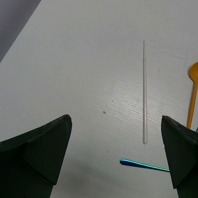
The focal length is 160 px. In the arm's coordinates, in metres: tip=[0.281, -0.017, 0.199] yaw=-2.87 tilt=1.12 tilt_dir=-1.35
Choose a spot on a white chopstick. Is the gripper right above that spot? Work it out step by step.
White chopstick: pixel (144, 90)
Going straight down, the gripper lands at: (109, 130)
Gap right in the image ≈ 0.073 m
Gap up in the image ≈ 0.084 m
Image right, in the arm's axes = (cos(yaw), sin(yaw)) = (cos(-2.87), sin(-2.87)) = (-0.963, -0.268)
Image up, in the arm's axes = (-sin(yaw), cos(yaw)) = (0.268, -0.963)
Move = gap right × image right + gap up × image up = 0.073 × (-0.963, -0.268) + 0.084 × (0.268, -0.963) = (-0.048, -0.100) m
Target = tip + move = (0.281, -0.017) + (-0.048, -0.100) = (0.233, -0.117) m
Length of the move = √((-0.048)² + (-0.100)²) = 0.111 m
Lined up (within 0.02 m)? 0.111 ≥ 0.02, so no
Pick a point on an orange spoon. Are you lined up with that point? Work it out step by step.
Orange spoon: pixel (195, 88)
Going straight down, the gripper lands at: (109, 130)
Gap right in the image ≈ 0.187 m
Gap up in the image ≈ 0.090 m
Image right, in the arm's axes = (cos(yaw), sin(yaw)) = (cos(-2.87), sin(-2.87)) = (-0.963, -0.268)
Image up, in the arm's axes = (-sin(yaw), cos(yaw)) = (0.268, -0.963)
Move = gap right × image right + gap up × image up = 0.187 × (-0.963, -0.268) + 0.090 × (0.268, -0.963) = (-0.156, -0.137) m
Target = tip + move = (0.281, -0.017) + (-0.156, -0.137) = (0.125, -0.154) m
Length of the move = √((-0.156)² + (-0.137)²) = 0.208 m
Lined up (within 0.02 m)? 0.208 ≥ 0.02, so no
